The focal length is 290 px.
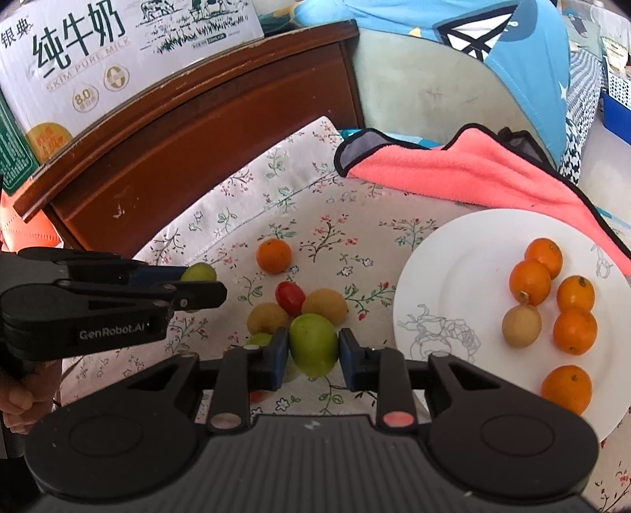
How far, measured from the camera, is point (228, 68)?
0.845 feet

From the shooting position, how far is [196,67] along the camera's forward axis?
241mm

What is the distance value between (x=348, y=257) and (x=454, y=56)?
0.27 metres

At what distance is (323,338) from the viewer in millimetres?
132

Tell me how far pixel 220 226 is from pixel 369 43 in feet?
1.08

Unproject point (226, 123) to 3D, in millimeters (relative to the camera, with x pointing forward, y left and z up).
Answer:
(306, 98, 166)

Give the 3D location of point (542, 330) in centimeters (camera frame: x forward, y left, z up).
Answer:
(14.8, -15.4, -4.3)

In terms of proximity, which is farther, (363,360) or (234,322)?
(234,322)

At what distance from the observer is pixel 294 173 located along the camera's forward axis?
344 mm

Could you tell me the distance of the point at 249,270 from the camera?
0.26 metres

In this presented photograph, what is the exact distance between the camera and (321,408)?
0.543 ft

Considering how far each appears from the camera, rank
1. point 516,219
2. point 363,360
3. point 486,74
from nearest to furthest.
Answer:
point 363,360, point 516,219, point 486,74

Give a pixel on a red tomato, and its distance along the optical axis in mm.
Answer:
(290,298), 210 mm

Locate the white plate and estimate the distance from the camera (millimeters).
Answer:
(442,283), 193 millimeters

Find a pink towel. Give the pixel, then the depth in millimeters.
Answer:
[466,173], 246 millimeters

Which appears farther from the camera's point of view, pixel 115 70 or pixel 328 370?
pixel 115 70

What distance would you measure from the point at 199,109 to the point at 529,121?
0.37 m

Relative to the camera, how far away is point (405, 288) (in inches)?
7.57

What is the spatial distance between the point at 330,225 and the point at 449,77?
241mm

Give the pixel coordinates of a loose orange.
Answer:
[273, 255]

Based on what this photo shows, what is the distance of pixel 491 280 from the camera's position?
185 mm
